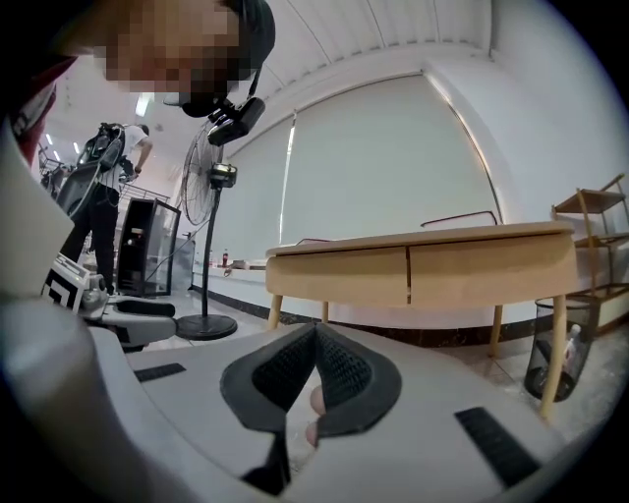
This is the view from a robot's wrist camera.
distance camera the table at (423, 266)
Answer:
Depth: 0.236 m.
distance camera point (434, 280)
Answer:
Depth: 0.221 m.
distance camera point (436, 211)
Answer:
Depth: 0.788 m.
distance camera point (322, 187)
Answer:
Depth: 1.217 m.
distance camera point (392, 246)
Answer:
Depth: 0.263 m.
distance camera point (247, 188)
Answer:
Depth: 1.806 m.
